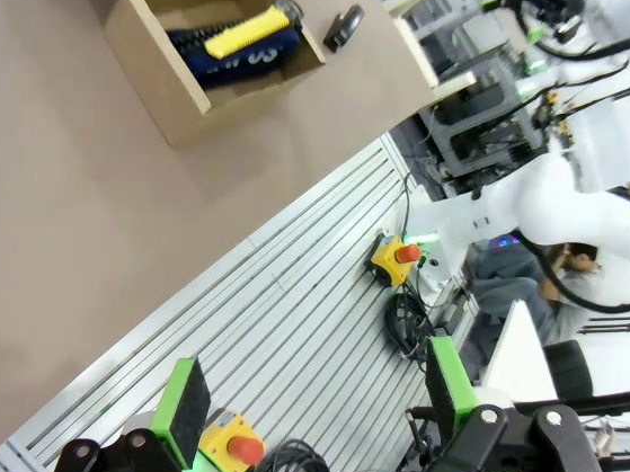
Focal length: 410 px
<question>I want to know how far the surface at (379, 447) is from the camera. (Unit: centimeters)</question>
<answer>78.3 centimeters</answer>
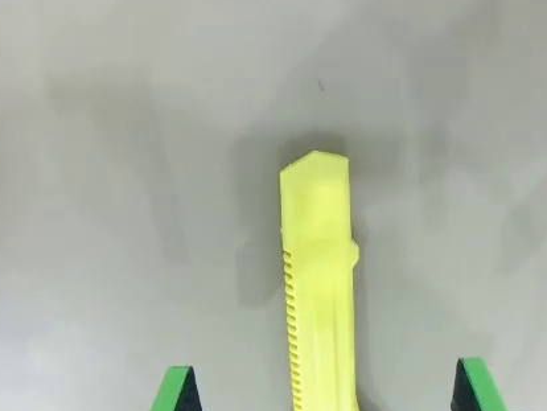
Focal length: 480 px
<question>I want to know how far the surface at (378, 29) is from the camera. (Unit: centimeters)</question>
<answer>14.3 centimeters</answer>
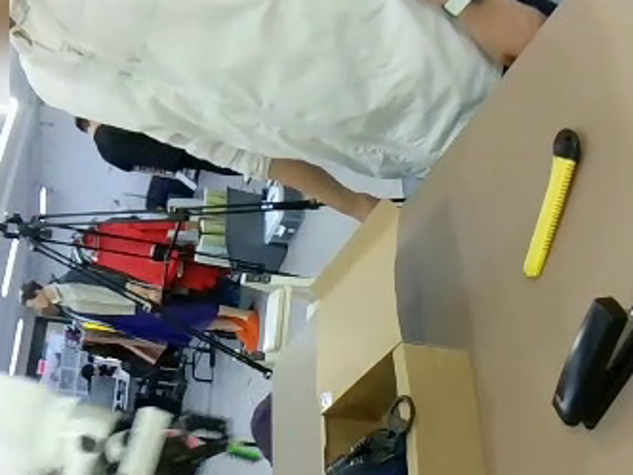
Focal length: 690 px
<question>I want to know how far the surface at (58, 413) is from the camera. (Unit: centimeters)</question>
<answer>69.5 centimeters</answer>
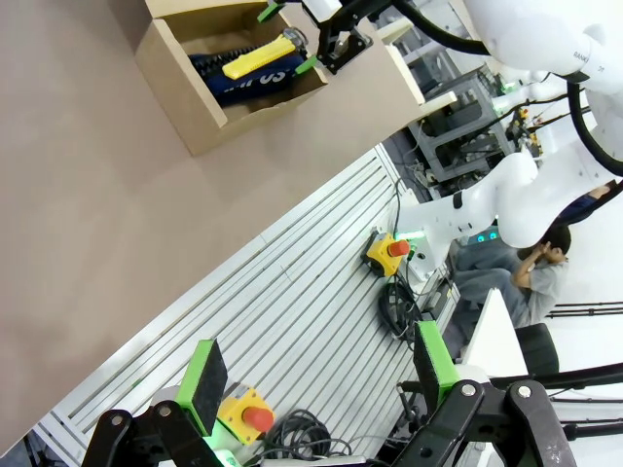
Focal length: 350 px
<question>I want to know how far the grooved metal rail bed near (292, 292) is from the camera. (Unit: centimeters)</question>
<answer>69.9 centimeters</answer>
